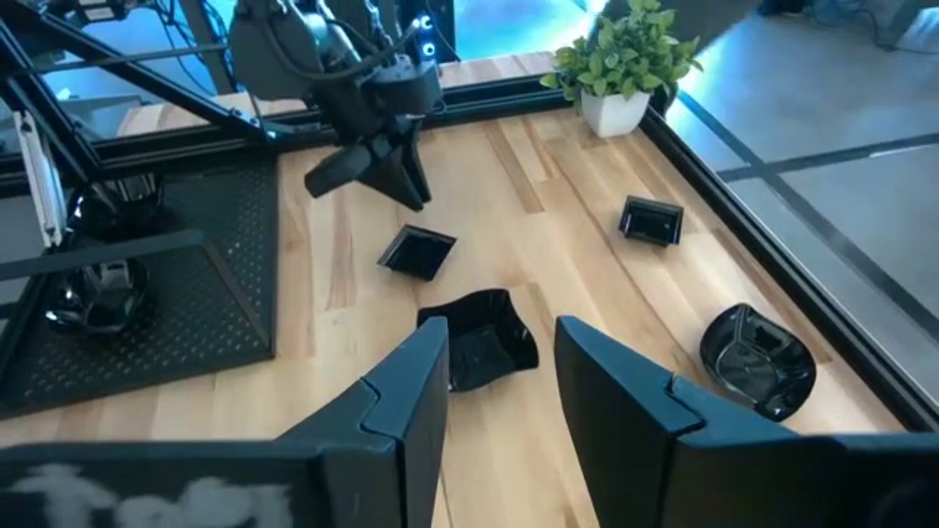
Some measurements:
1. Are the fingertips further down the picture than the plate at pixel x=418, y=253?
Yes
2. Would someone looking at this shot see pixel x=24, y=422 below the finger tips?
Yes
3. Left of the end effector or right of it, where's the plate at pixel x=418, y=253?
Left
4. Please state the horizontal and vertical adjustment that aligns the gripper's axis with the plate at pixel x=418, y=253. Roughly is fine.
Left by 6 centimeters, down by 11 centimeters
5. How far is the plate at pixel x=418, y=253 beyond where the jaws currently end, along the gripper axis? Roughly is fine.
~37 centimeters
